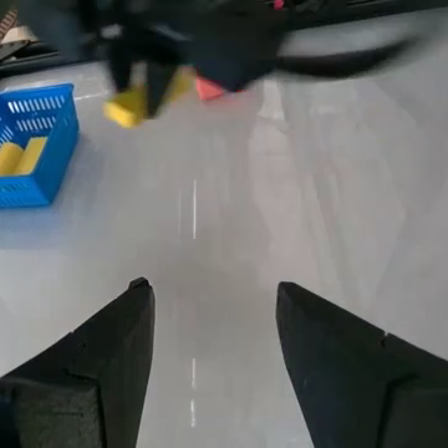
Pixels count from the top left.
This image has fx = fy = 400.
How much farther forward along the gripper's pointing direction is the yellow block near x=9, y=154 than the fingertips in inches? 14.1 inches
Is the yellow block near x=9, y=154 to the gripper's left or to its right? left
